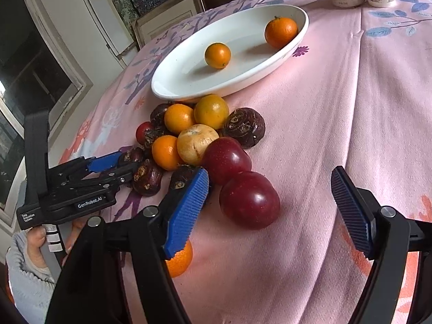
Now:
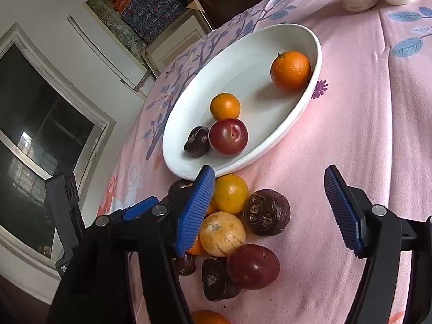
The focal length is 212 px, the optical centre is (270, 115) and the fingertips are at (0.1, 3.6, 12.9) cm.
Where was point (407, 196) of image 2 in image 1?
[368, 119]
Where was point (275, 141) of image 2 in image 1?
[259, 73]
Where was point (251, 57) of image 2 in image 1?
[245, 27]
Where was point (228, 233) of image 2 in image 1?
[206, 135]
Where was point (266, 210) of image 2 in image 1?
[246, 118]
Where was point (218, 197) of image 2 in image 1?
[202, 109]
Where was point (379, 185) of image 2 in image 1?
[345, 110]
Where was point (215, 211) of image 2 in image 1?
[197, 123]
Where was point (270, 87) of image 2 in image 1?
[260, 46]
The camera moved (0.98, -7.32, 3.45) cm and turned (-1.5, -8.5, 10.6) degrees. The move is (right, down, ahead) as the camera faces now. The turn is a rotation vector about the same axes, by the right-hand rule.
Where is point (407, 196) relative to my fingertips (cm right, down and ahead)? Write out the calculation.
Match in image 1: (368, 119)
Lens distortion: too large to triangulate
Depth ≈ 11.5 cm
Right of the camera ≈ 9.3 cm
Down from the camera ≈ 5.6 cm
From the fingertips = (right, down, depth) - fingertips = (9.3, 5.6, 11.5) - (0.1, 3.6, 12.9) = (9.2, 2.0, -1.4) cm
Between the fingers? no
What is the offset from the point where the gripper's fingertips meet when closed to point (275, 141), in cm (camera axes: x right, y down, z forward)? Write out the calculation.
Match in image 1: (259, 73)
Lens distortion: small
Without the rotation = (259, 73) rotated by (1.5, 8.5, -10.6) degrees = (282, 67)
Disparity in y = 67 - 141 = -74 px
Pixels from centre = 67 - 115 = -48 px
Depth = (focal length · move down - pixels from centre · move ahead) / disparity = (212 · (-7.32) - (-48) · 3.45) / (-74) = (-1551.84 - (-165.6)) / (-74) = -1386.24 / (-74) = 18.7 cm
Right of the camera = (x - centre x) · depth / focal length = (275 - 270) · 18.7 / 212 = 0.4 cm
Down from the camera = (y - centre y) · depth / focal length = (141 - 115) · 18.7 / 212 = 2.3 cm
From the fingertips = (right, down, depth) - fingertips = (0.4, 2.3, 18.7) - (0.1, 3.6, 12.9) = (0.3, -1.3, 5.8) cm
Between the fingers? no
